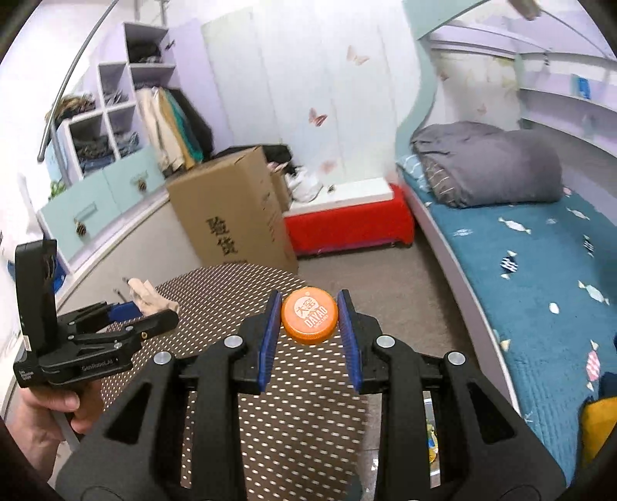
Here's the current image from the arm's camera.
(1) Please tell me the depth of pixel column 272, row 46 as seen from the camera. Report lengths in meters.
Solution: Approx. 1.184m
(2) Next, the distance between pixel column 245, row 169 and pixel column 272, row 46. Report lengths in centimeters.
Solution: Approx. 98.8cm
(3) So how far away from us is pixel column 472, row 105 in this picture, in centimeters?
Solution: Approx. 120.0cm
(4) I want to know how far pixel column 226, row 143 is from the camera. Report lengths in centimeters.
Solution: Approx. 152.8cm
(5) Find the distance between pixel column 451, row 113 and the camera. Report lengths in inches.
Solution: Approx. 50.0in
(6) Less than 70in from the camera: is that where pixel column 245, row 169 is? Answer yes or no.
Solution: Yes
